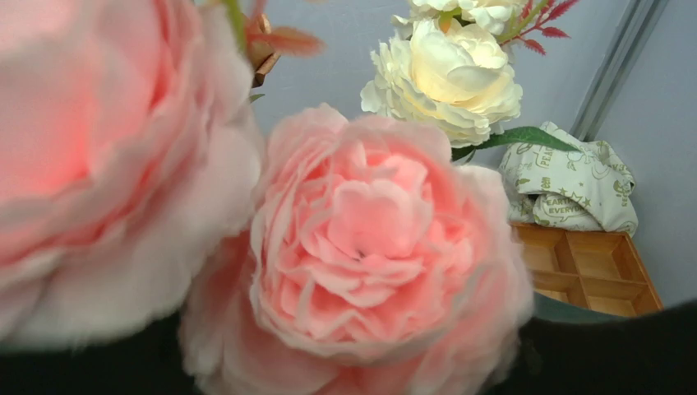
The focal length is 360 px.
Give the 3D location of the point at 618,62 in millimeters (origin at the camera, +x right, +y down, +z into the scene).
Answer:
(414, -210, 531)

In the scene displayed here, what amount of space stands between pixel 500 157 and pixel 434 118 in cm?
57.2

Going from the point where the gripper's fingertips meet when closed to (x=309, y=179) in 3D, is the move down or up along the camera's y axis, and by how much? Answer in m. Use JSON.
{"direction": "up", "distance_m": 0.023}

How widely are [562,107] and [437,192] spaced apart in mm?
656

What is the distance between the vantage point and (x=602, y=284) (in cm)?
49.0

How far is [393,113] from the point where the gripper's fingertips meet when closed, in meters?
0.063

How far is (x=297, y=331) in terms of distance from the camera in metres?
0.066

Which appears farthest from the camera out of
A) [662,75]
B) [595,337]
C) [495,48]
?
[662,75]

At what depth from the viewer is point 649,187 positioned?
0.514 meters

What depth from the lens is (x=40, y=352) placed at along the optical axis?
4.8 cm

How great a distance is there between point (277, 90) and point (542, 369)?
0.573m

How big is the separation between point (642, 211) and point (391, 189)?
633 millimetres

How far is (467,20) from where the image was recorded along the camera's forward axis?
0.535 ft

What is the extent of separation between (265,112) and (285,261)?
1.867 ft

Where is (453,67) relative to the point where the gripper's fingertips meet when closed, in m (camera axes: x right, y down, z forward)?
(0.050, -0.076, 0.004)

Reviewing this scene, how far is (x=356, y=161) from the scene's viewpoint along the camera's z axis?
3.06 inches

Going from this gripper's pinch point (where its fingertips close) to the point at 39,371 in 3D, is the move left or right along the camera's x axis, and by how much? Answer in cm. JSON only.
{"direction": "left", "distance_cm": 3.9}

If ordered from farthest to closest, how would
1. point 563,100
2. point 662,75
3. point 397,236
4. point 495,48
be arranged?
1. point 563,100
2. point 662,75
3. point 495,48
4. point 397,236

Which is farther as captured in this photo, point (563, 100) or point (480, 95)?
point (563, 100)

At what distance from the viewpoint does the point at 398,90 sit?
15.5 cm

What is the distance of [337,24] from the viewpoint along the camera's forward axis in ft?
1.666

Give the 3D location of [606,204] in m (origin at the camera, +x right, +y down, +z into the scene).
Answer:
(0.374, 0.004, 0.501)

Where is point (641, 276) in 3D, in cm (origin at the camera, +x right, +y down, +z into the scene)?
(40.8, 10.3, 48.2)

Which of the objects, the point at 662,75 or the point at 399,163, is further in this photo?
the point at 662,75

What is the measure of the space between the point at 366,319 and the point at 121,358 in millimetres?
43

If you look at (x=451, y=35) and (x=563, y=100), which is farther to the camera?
(x=563, y=100)

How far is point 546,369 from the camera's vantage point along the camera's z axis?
0.060 metres
